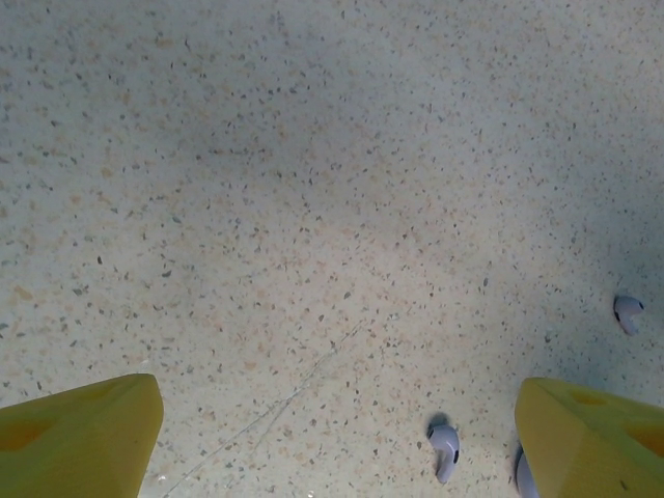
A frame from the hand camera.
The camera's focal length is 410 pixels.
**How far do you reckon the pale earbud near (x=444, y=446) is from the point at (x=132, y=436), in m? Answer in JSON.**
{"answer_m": 0.193}

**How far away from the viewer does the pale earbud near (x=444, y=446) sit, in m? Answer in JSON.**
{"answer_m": 0.227}

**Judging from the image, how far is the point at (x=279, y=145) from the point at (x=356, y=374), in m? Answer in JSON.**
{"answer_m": 0.129}

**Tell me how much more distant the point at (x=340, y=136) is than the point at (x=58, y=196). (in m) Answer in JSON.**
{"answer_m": 0.050}

